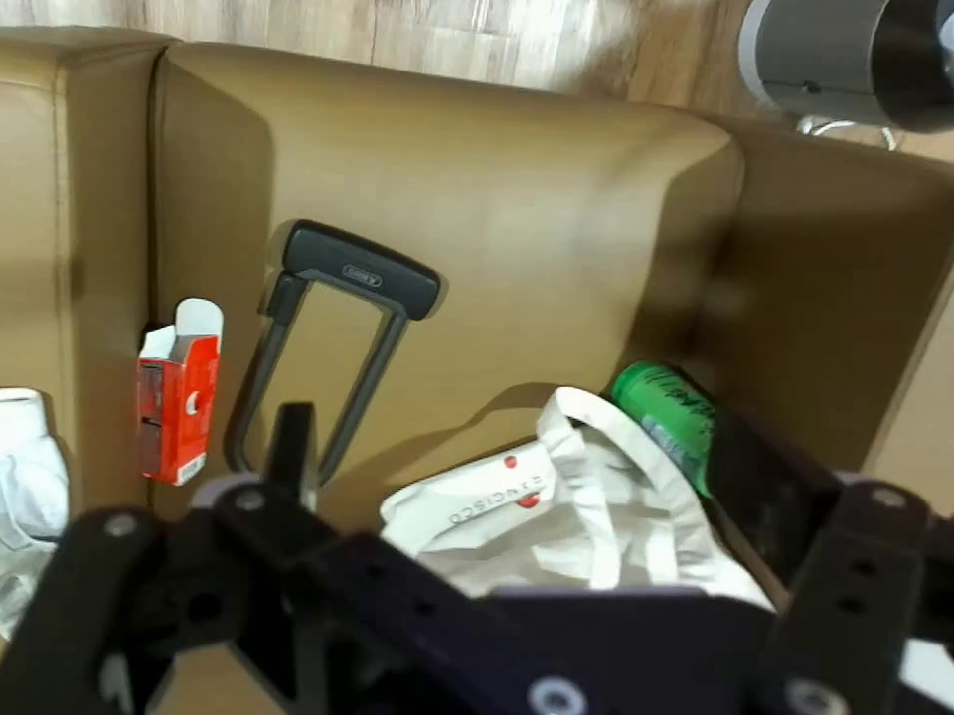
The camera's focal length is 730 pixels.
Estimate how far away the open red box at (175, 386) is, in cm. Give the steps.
Real size ≈ 18.0 cm
Edges: (163, 483), (186, 299)
Apparent size = √((186 − 163)² + (483 − 299)²) = 185 px
Depth = focal length × real size ÷ apparent size = 730 × 18.0 ÷ 185 = 71.0 cm
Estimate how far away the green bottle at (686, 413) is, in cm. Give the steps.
Real size ≈ 6.5 cm
Edges: (656, 442), (707, 395)
Apparent size = √((707 − 656)² + (442 − 395)²) = 69 px
Depth = focal length × real size ÷ apparent size = 730 × 6.5 ÷ 69 = 68.8 cm
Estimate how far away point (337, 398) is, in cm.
70.6
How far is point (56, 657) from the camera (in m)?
0.08
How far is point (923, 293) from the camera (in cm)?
51.3
